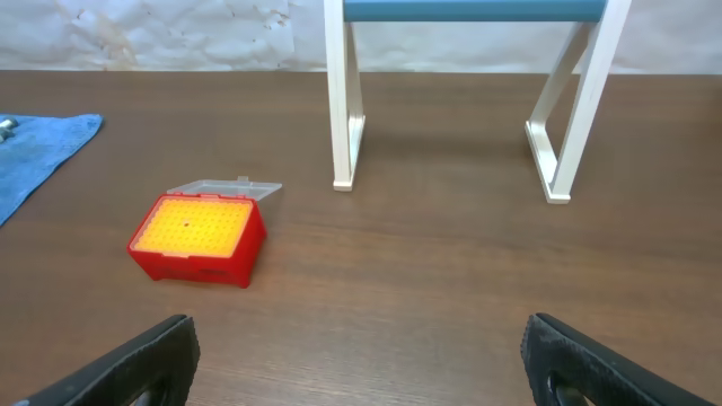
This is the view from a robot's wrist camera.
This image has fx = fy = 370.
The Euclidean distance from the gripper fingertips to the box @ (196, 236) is 344 mm.
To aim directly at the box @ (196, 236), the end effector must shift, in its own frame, down.
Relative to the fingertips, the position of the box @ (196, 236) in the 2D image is higher.
